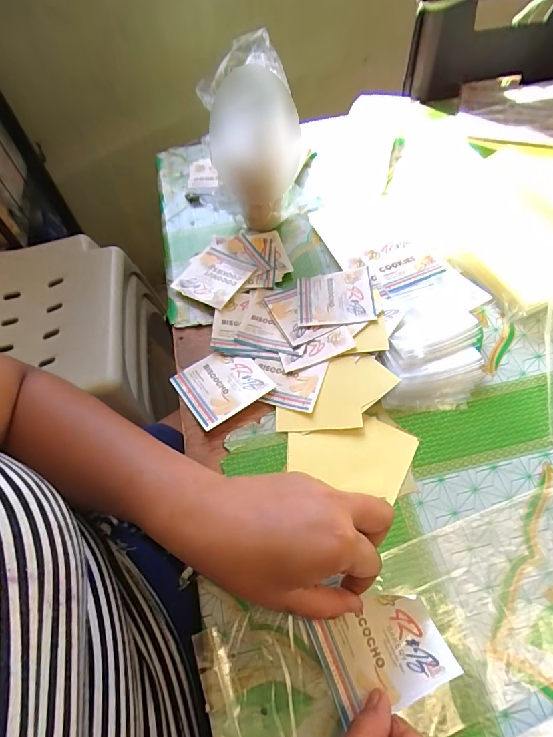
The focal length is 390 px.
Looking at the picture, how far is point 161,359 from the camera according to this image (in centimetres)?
108.5

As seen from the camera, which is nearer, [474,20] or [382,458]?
[382,458]

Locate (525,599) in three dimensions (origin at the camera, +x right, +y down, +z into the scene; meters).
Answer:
(0.168, 0.156, 0.265)

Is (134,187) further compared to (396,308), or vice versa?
(134,187)

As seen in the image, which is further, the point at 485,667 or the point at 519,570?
the point at 519,570

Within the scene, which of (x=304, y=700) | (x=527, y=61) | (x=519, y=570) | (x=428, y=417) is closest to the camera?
(x=304, y=700)

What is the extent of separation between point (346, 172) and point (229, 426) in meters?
0.384

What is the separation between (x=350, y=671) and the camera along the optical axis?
24.2cm

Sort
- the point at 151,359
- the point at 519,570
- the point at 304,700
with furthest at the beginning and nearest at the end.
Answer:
1. the point at 151,359
2. the point at 519,570
3. the point at 304,700

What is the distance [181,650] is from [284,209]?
0.455 meters

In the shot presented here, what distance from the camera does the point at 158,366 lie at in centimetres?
110.1

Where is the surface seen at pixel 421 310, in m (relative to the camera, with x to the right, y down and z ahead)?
(0.138, -0.056, 0.374)

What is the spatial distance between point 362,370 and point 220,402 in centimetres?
13.1

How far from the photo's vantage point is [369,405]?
33.8 cm

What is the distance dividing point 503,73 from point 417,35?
0.184 m

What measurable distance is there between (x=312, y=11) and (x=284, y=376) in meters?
0.688

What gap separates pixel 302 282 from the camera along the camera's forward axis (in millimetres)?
421

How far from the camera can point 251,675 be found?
24.9 cm

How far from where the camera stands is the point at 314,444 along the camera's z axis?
1.077 ft

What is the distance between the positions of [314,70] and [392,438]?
2.770 feet

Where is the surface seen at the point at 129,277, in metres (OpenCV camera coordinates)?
(-0.237, -0.147, 0.635)

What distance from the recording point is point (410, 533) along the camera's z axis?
11.43 inches

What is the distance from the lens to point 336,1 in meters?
0.689
